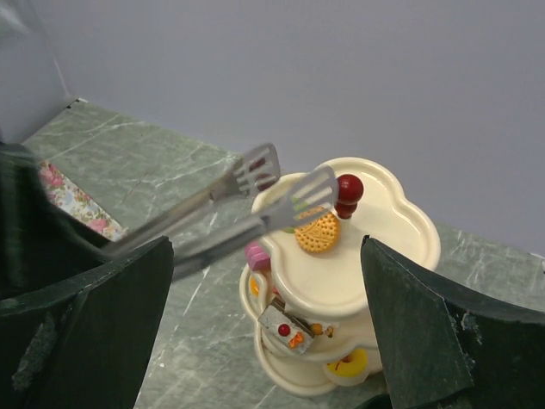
Between the point at <195, 399> and the point at <252, 102>, the one more in the foreground is the point at <195, 399>.
Of the point at <213, 394> and the point at <198, 153>, the one in front from the camera's view is the point at <213, 394>.
Out of the point at <139, 158> and the point at <442, 58>, the one further from the camera is the point at <139, 158>.
From the lens, the point at <38, 117> is about 80.3 cm away.
